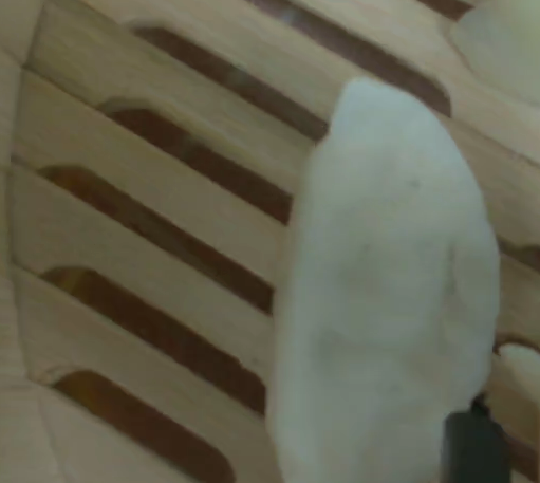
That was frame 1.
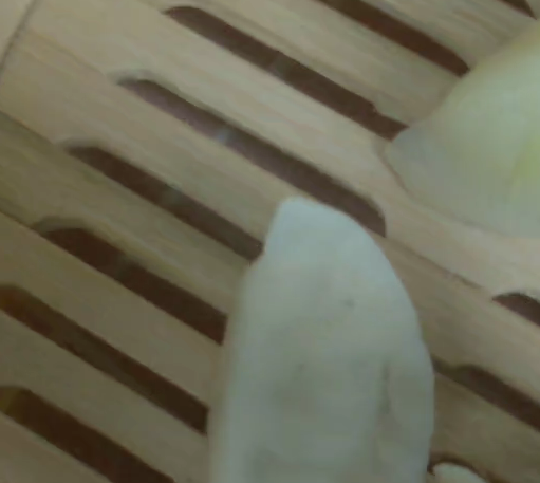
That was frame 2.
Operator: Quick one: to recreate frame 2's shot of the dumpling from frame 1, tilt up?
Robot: yes
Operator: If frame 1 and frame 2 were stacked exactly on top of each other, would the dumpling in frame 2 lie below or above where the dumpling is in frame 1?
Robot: below
